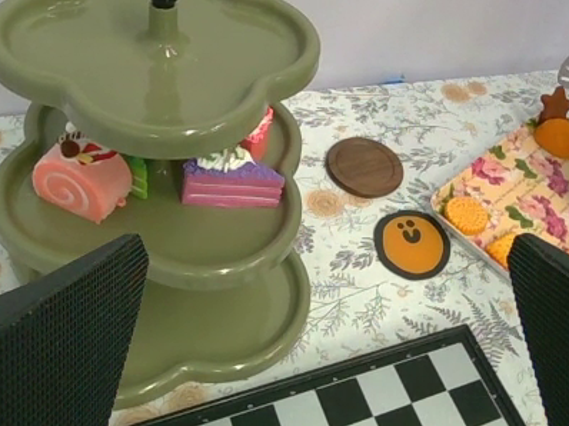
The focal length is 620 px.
After spinning the image half a turn, is the pink pastry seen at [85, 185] on the right-hand side?
Answer: Yes
One statement says the pink pastry is right of the image centre; another says it is left. Which should be rejected, the first or the second?
Answer: The first
